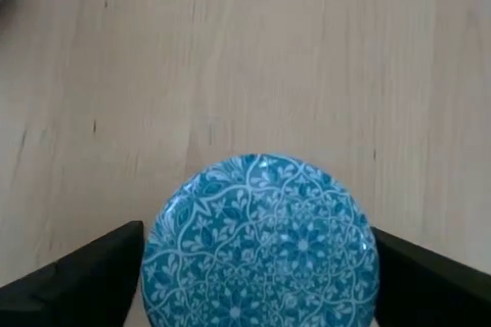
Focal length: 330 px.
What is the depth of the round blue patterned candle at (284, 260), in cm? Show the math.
True size: about 5.9 cm
Edge pixels: (143, 260), (377, 260)
Apparent size = 377 - 143 = 234 px
Distance = focal length * true size / apparent size = 330 * 5.9 / 234 = 8.3 cm
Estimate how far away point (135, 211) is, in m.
0.12
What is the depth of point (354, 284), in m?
0.08
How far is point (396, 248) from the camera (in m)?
0.08
